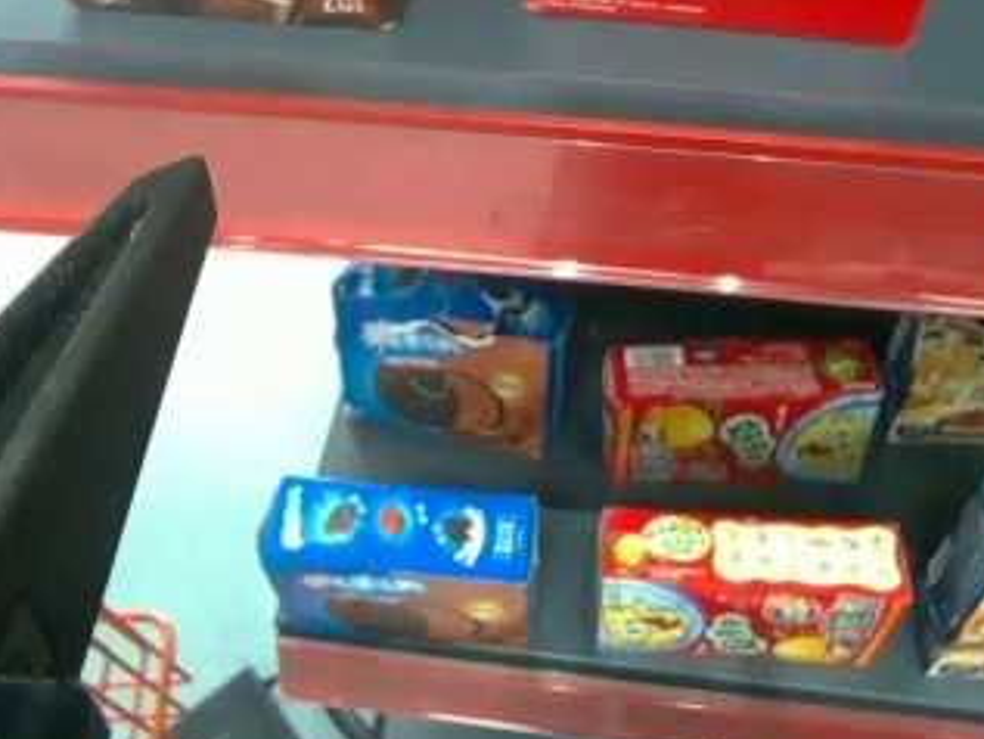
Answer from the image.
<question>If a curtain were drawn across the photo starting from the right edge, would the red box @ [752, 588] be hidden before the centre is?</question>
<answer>Yes</answer>
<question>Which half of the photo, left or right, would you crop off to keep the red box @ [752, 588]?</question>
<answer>Left</answer>
